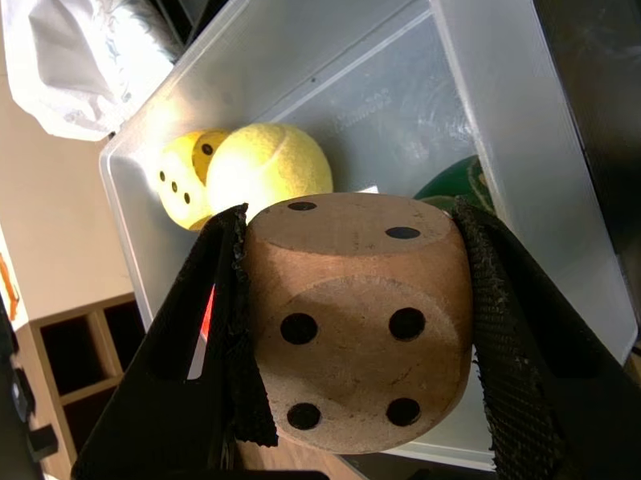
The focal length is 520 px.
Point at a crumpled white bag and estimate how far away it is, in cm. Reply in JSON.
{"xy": [67, 45], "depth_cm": 33.4}
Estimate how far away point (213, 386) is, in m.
0.071
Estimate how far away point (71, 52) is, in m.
0.335
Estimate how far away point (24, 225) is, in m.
1.081
